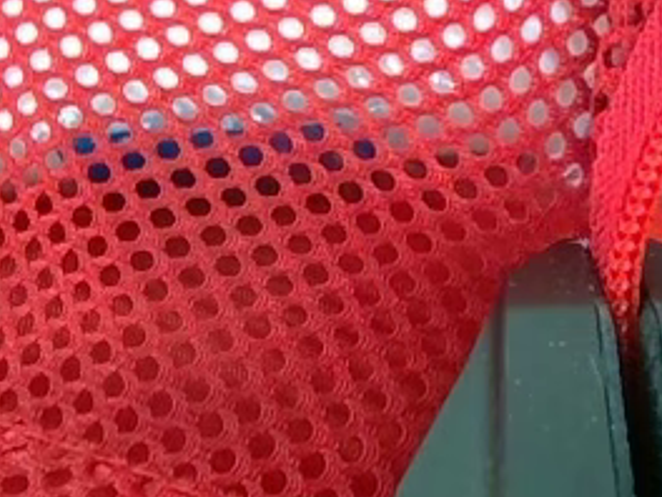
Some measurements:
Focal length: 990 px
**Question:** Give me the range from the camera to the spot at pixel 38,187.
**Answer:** 12 centimetres

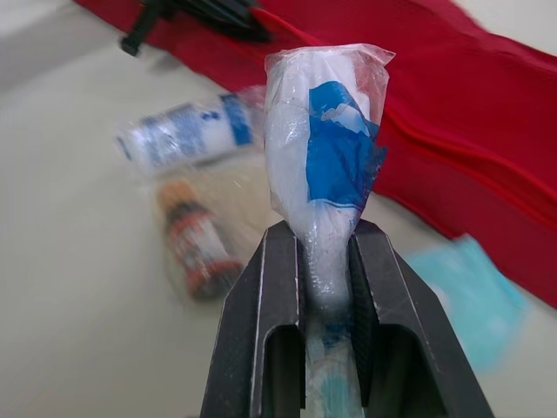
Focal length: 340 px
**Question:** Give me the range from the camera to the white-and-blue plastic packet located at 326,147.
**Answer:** 8 centimetres

